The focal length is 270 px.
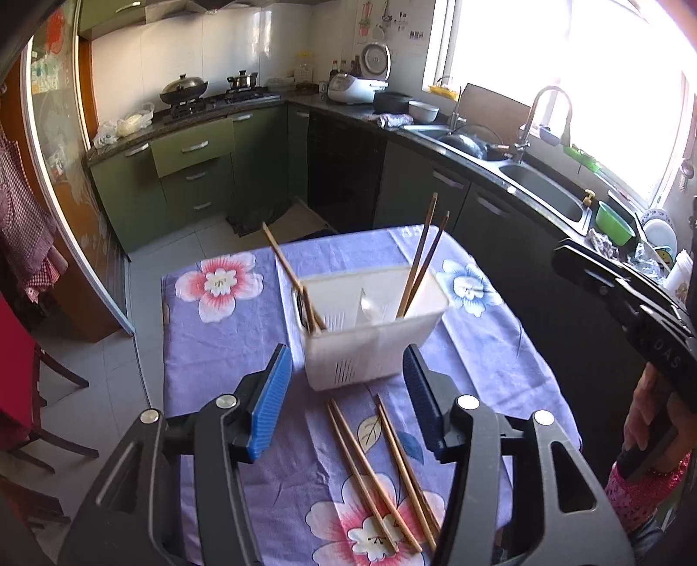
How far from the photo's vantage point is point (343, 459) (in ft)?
0.891

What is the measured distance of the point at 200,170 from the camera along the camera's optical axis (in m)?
1.339

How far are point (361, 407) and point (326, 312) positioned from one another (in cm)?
14.4

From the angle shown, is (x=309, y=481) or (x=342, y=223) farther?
(x=342, y=223)

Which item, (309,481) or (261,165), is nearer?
(309,481)

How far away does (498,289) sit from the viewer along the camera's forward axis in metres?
0.829

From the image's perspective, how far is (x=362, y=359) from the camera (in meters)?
0.274

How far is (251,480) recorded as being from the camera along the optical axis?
0.789ft

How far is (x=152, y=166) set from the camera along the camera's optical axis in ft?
3.636

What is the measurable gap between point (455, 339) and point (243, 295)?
355 mm

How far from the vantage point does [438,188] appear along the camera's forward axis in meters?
0.874

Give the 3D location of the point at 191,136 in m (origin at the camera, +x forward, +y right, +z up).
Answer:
(1.090, -0.828, 0.792)

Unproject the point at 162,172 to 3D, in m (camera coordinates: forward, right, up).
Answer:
(1.104, -0.997, 0.612)

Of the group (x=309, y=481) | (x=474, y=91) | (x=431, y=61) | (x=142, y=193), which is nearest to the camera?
(x=309, y=481)

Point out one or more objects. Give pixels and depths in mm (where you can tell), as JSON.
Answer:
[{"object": "white plastic utensil caddy", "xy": [370, 331], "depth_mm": 227}, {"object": "sink", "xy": [544, 196]}, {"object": "white spoon", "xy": [370, 307], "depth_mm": 287}, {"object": "green bowl", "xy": [614, 224]}, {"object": "purple floral cloth", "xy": [218, 348], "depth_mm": 355}, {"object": "dark fork", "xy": [305, 311]}]

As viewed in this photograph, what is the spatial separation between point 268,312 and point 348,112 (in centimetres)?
112.9

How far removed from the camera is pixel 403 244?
0.549 metres

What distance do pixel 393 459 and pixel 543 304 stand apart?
72.3 cm
